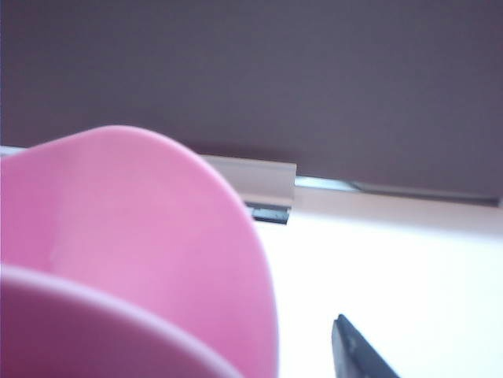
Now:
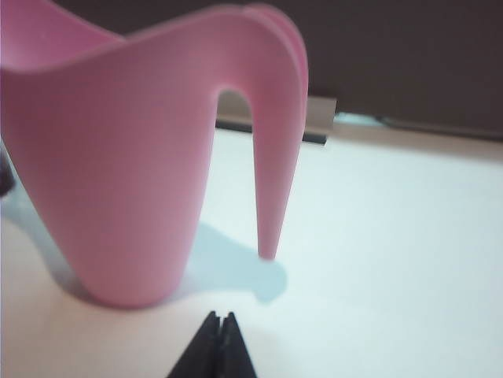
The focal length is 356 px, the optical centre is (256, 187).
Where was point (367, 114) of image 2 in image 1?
[334, 179]
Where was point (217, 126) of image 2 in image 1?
hidden
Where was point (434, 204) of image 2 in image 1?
[446, 321]
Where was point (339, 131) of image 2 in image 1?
[302, 198]
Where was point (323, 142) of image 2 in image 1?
[285, 222]
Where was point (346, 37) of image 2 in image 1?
[302, 91]
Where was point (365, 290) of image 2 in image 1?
out of view
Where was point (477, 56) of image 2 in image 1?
[455, 109]
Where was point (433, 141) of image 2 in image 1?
[413, 208]
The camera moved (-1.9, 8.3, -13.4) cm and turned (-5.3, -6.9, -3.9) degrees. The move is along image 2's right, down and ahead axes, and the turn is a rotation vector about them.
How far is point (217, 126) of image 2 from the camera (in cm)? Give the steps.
In image 1: hidden, so can't triangulate
Depth ≈ 68.4 cm
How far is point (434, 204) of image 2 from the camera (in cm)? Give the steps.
In image 1: (446, 321)
Lens distortion: small
Without the rotation = (446, 321) rotated by (5.3, 6.9, 3.9) degrees = (488, 307)
Shift in y = 307 − 204 = 103 px
Pixels from centre = 307 − 187 = 120 px
Depth = (focal length × move down − pixels from centre × move ahead) / shift = (356 × 8.3 − 120 × (-13.4)) / 103 = (2954.8 − (-1608)) / 103 = 4562.8 / 103 = 44.3 cm
